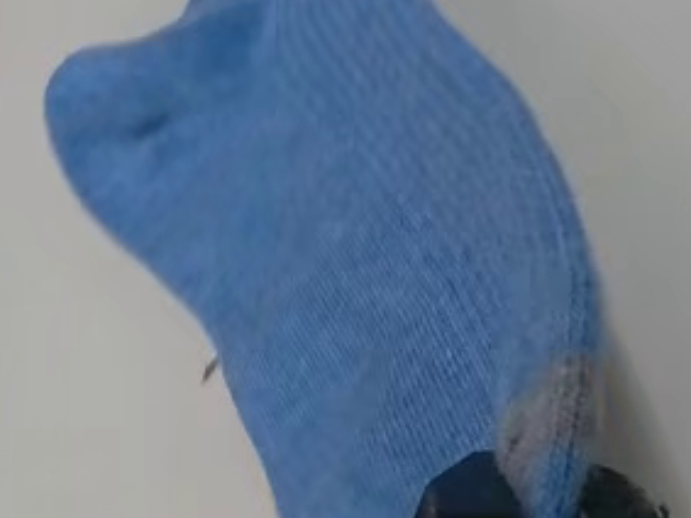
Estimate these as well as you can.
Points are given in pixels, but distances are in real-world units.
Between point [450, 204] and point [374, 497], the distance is 41 millimeters.
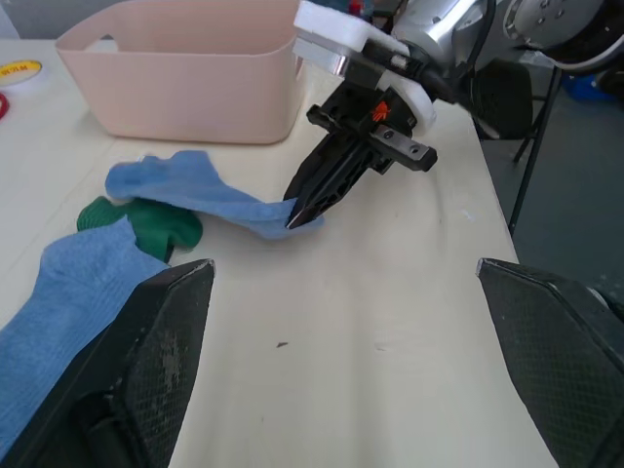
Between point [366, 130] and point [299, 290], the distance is 116 millimeters.
